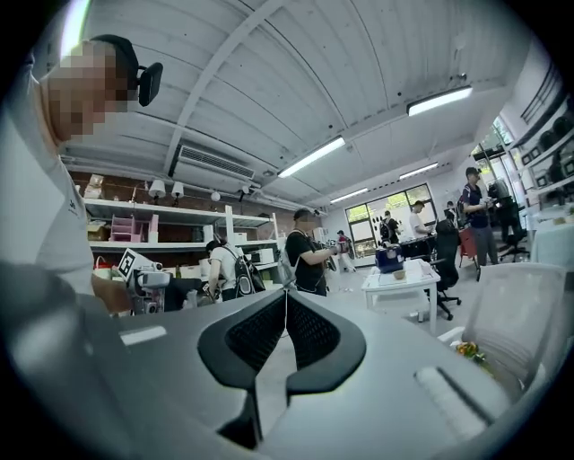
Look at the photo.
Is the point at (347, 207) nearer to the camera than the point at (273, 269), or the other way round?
point at (273, 269)
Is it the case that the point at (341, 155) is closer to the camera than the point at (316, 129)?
no
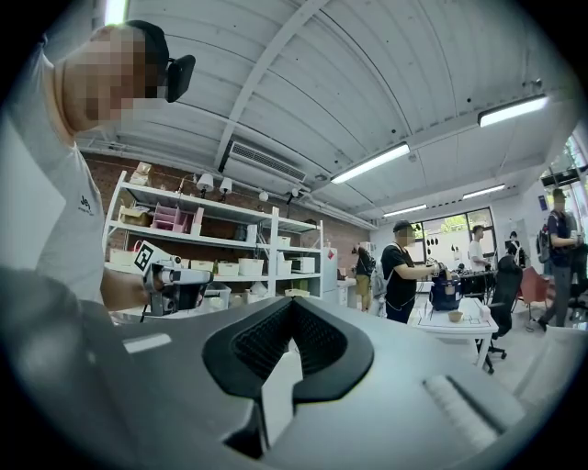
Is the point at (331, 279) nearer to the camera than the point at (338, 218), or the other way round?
point at (331, 279)
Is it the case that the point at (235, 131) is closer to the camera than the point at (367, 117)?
no
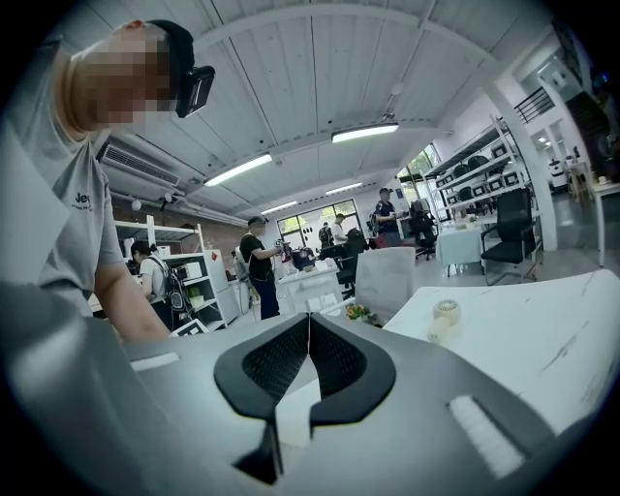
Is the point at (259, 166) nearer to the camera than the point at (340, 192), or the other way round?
point at (259, 166)
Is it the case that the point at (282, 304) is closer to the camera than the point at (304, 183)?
yes
